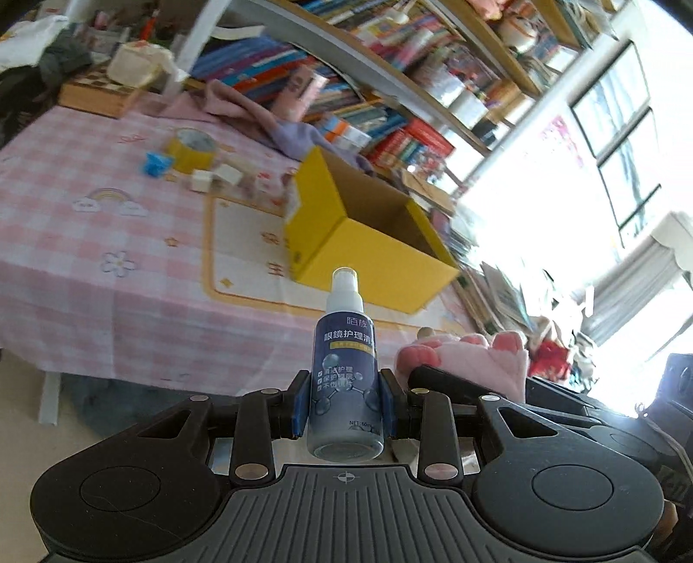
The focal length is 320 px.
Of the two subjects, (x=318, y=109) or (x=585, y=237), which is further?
(x=585, y=237)

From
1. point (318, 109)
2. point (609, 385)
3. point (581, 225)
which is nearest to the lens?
point (318, 109)

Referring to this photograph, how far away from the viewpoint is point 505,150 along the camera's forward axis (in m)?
0.942

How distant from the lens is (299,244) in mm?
447

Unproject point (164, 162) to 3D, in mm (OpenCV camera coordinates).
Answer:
(-272, -203, 393)

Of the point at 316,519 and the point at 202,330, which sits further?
the point at 202,330

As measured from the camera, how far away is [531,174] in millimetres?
1457

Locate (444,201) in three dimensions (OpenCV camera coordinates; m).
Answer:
(0.288, -0.292, 0.906)

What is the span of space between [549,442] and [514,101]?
1.199m

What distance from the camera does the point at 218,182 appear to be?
439 millimetres

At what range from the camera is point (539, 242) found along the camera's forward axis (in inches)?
76.04

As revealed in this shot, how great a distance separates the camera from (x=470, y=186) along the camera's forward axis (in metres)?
1.039

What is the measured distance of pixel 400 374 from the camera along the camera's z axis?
0.571 ft

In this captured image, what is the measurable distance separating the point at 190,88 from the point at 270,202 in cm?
43.4

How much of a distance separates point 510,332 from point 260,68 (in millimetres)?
851

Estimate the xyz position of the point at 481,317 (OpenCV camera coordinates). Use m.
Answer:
(0.325, 0.045, 0.741)

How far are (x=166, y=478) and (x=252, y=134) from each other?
762mm

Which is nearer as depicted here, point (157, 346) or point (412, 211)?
point (157, 346)

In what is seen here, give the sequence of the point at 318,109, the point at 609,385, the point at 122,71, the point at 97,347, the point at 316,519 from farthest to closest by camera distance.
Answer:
1. the point at 609,385
2. the point at 318,109
3. the point at 122,71
4. the point at 97,347
5. the point at 316,519

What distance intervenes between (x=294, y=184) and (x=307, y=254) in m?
0.174

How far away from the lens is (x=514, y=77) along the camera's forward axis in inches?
31.43

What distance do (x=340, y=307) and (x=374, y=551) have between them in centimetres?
13.1

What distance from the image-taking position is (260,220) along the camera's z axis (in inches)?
18.77
